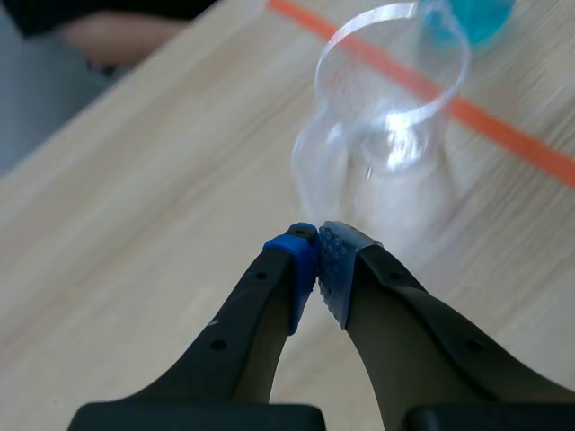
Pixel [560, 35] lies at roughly 0.29 m from the camera.
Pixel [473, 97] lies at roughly 0.29 m from the camera.
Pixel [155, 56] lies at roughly 0.45 m from the camera.
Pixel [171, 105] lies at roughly 0.40 m from the camera.
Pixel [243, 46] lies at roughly 0.41 m from the camera.
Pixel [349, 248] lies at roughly 0.10 m from the camera.
